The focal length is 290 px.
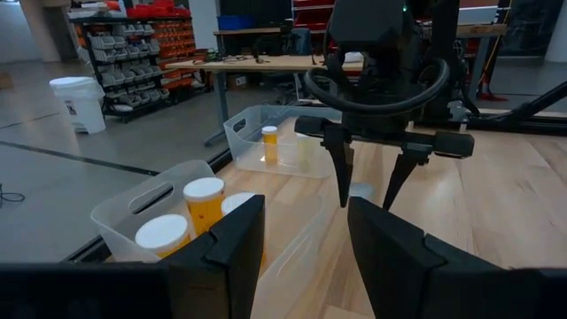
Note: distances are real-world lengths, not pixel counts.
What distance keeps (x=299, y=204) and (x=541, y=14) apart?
19.789 ft

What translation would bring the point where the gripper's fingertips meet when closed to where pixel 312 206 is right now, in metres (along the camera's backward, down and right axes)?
(-0.299, 0.044, 0.028)

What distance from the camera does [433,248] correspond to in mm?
66

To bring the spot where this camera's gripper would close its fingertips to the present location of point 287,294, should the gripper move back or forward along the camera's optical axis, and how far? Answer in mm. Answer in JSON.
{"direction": "forward", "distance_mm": 163}

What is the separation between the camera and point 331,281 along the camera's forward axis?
0.965 ft

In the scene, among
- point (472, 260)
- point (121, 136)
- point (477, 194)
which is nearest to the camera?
point (472, 260)

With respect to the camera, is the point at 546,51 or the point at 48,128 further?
the point at 546,51

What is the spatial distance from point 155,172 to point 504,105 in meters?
3.63

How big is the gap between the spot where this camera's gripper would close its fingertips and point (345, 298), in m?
0.21

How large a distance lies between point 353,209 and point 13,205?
287.8 centimetres

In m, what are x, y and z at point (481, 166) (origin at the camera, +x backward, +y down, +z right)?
(-0.487, 0.006, 0.336)

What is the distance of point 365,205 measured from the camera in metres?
0.10

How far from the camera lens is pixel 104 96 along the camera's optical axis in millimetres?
3800

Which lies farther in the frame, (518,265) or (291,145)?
(291,145)

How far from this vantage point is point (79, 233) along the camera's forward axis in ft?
5.85

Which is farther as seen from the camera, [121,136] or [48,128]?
[48,128]

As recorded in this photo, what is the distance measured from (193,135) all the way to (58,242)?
6.003 feet

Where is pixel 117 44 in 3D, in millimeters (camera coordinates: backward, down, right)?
(-3852, -1596, -2278)

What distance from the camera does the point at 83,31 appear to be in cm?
359.4

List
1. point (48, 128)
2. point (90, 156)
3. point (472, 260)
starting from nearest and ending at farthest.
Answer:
point (472, 260)
point (90, 156)
point (48, 128)

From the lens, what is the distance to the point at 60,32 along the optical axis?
17.154ft

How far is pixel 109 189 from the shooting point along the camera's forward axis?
7.451 ft

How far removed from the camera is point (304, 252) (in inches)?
11.53

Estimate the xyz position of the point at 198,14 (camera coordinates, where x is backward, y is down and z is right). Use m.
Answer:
(-5.015, -2.603, -1.521)

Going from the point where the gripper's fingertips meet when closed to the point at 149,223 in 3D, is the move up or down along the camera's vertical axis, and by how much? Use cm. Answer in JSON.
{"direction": "down", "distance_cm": 4.0}

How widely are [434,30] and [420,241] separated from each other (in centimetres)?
60.1

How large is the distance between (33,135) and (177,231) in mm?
4446
